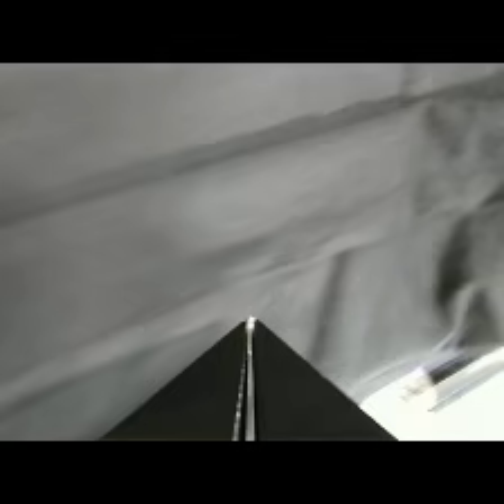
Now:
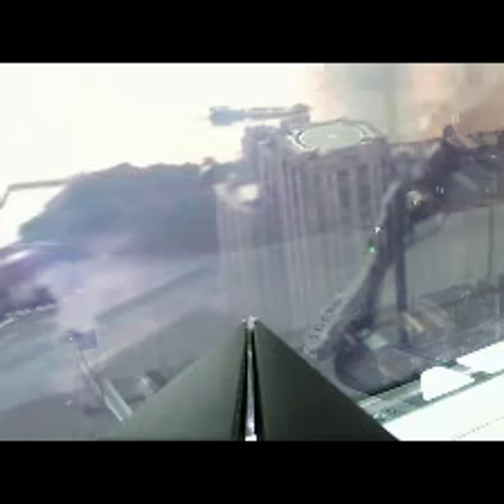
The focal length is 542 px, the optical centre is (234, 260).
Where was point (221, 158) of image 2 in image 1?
out of view
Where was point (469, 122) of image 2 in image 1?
out of view
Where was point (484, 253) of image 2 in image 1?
out of view
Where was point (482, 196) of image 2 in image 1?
out of view
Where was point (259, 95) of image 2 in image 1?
out of view
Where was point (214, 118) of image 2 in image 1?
out of view
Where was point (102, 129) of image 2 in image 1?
out of view
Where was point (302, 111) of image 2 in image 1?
out of view
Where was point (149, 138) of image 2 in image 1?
out of view
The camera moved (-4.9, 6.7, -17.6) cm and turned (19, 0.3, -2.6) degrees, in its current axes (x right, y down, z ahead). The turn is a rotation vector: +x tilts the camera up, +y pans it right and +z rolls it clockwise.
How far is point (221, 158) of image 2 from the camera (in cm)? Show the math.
Same point in image 1: out of view, so can't triangulate
Estimated depth ≈ 29.8 cm
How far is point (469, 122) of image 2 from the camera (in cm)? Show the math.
Same point in image 1: out of view, so can't triangulate
Estimated depth ≈ 39.0 cm
